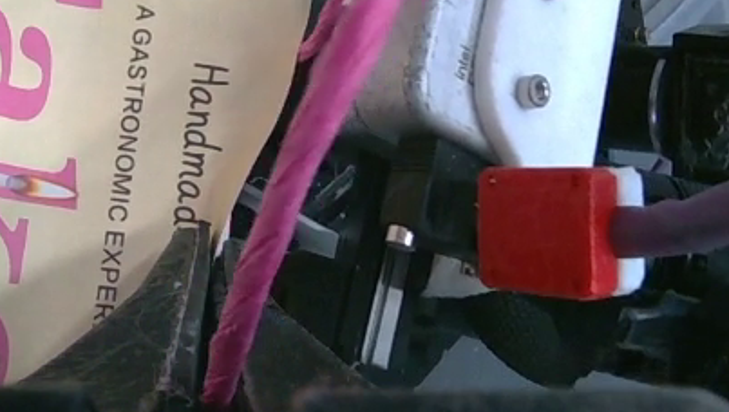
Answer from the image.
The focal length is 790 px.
Work out how much farther pixel (149, 49) lies from the camera than pixel (672, 217) does. Measure in millimeters.
=> about 42 mm
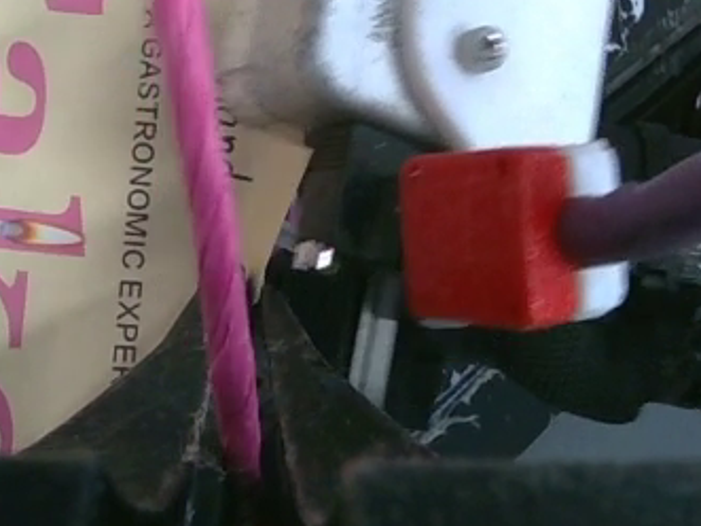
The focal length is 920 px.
Work out how much farther pixel (56, 68) lies from the camera than pixel (401, 5) does. Measure in millimeters.
=> about 59 mm
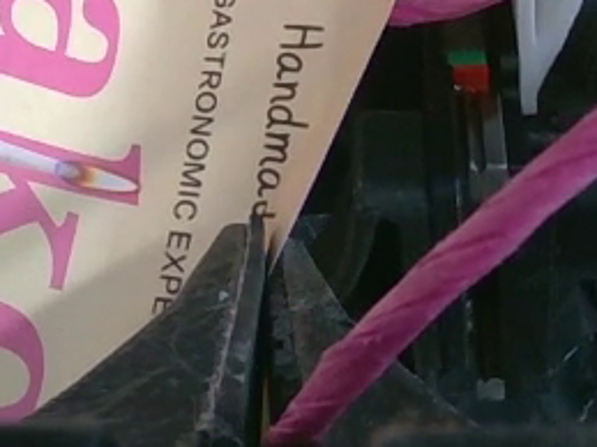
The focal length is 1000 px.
Work out how much farther pixel (565, 418) lies from the camera than pixel (406, 190) does. Measure in millimeters.
=> about 267 mm
